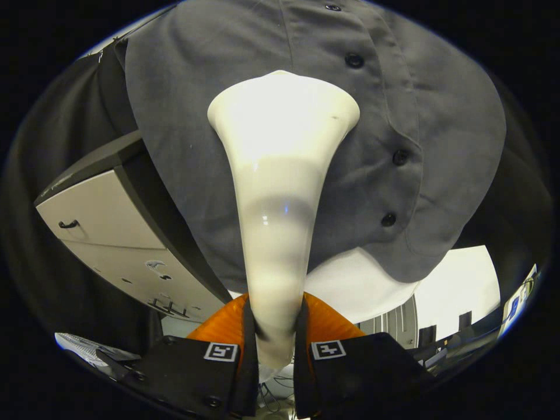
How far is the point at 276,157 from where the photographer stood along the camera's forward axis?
0.333 feet

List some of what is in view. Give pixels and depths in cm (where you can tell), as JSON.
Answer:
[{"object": "button placket", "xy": [390, 157], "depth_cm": 13.8}, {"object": "white garment steamer", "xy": [279, 192], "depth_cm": 10.3}, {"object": "drawer handle", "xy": [69, 226]}, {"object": "hanging grey button-up shirt", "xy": [222, 83], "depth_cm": 10.8}]

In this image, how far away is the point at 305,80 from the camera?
95 millimetres

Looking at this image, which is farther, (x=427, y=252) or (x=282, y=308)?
(x=427, y=252)

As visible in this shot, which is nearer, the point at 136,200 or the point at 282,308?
the point at 282,308

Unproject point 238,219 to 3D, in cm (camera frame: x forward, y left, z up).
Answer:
(17.5, 3.9, -1.0)

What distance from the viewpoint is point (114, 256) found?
27.4cm

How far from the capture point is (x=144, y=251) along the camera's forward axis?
0.834 ft

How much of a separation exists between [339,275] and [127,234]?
31.6 centimetres

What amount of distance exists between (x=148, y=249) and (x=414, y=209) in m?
0.372

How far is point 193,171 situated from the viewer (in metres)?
0.141

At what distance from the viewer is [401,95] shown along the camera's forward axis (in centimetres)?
10.4

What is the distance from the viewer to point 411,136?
12.3 cm

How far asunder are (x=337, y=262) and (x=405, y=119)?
0.650ft

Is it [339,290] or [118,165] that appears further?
[339,290]

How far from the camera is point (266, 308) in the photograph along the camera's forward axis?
0.331 ft

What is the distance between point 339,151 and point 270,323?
15.0 centimetres

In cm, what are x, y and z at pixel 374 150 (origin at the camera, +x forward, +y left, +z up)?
(13.6, -7.7, 5.6)
